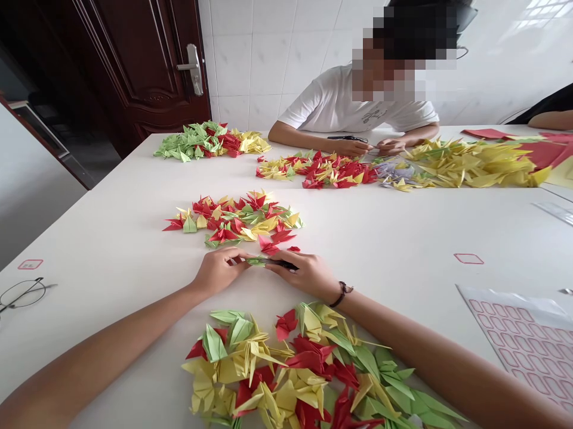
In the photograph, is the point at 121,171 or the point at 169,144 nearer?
the point at 121,171

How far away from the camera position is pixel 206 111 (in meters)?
1.44

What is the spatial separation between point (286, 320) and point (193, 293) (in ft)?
0.46

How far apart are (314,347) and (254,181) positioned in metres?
0.50

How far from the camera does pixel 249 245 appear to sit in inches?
14.42

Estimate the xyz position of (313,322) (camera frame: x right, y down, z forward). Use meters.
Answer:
(0.032, 0.192, 0.273)

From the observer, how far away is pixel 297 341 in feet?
0.84

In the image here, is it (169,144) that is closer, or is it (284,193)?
(284,193)

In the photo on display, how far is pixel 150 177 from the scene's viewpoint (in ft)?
1.70

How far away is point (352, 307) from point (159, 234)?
1.220ft

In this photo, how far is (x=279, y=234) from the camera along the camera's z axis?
394 millimetres

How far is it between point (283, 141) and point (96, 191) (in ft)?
2.34

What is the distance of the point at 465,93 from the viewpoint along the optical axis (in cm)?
210.9

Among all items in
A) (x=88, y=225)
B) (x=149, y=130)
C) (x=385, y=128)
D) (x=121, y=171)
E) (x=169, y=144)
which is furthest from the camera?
(x=149, y=130)

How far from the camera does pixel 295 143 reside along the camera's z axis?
781 mm

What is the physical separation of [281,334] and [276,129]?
866 millimetres

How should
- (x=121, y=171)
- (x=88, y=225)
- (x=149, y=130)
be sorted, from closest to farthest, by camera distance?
(x=88, y=225) < (x=121, y=171) < (x=149, y=130)

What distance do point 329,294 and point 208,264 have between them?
0.18 meters

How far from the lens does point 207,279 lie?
0.846 ft

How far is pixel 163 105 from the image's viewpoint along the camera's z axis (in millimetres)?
1277

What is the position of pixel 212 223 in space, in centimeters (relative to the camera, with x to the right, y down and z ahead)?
(-15.3, 2.4, 36.8)

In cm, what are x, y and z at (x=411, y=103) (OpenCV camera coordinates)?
(43.1, -54.5, 86.2)
